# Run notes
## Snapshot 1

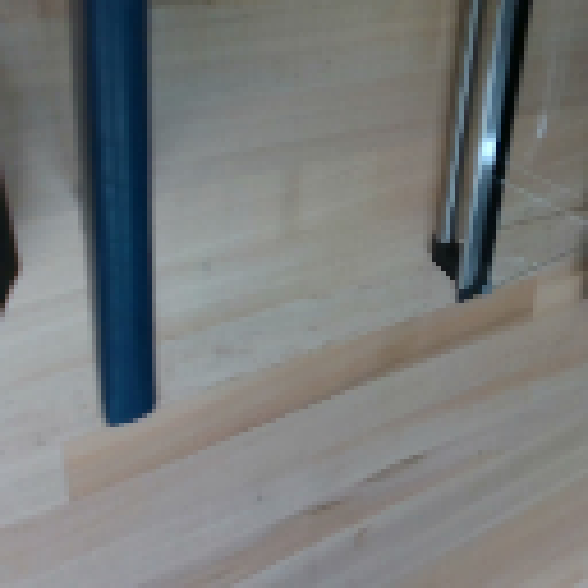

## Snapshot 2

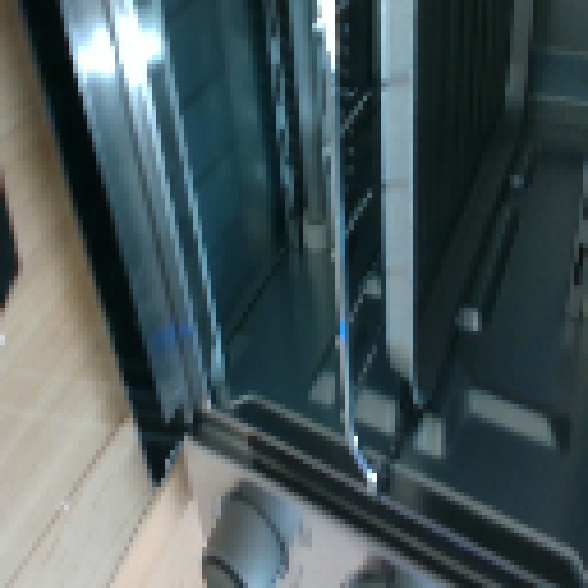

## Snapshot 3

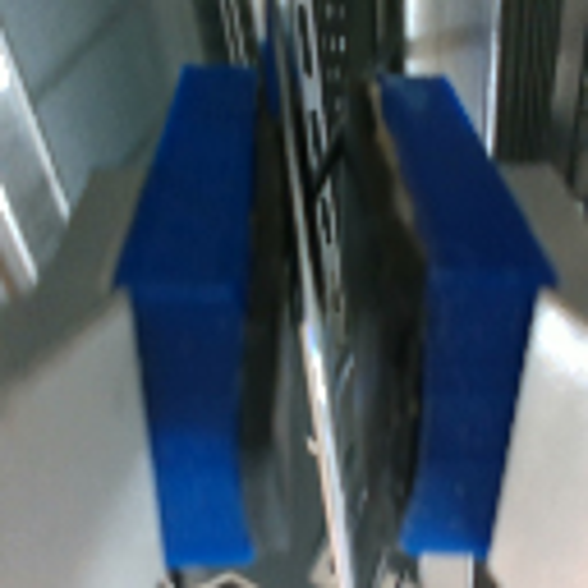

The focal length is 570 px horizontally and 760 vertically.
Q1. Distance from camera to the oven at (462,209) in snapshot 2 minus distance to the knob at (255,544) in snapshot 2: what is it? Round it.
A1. About 5 centimeters

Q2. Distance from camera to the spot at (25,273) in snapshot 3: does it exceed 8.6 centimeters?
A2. Yes

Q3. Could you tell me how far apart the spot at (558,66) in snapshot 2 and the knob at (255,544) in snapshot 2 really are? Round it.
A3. About 27 centimeters

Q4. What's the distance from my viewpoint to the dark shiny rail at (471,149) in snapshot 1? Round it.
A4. About 39 centimeters

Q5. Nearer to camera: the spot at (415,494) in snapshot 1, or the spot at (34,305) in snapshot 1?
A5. The spot at (34,305) in snapshot 1

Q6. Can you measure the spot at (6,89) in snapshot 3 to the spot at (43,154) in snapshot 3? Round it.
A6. About 1 centimeter

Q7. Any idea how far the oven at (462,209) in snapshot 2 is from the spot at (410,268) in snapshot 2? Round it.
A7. About 11 centimeters

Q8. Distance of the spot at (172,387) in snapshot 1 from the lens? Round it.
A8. About 38 centimeters

